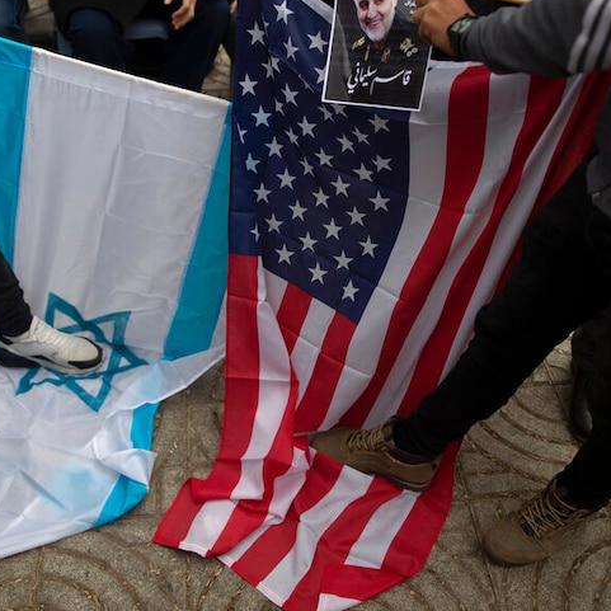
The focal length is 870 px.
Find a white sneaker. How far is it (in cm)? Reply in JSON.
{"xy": [48, 349], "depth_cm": 211.4}
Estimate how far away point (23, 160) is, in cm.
205.4
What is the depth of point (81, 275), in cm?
215.5
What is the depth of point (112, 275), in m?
2.144
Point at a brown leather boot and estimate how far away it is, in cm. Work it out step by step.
Location: (377, 454)
Opposite edges: (316, 433), (435, 474)
Size in the image = sqrt((435 - 316)^2 + (474 - 433)^2) = 126 px
True size ≈ 27.9 cm
Depth = focal length * true size / size in the image = 870 * 27.9 / 126 = 192.6 cm
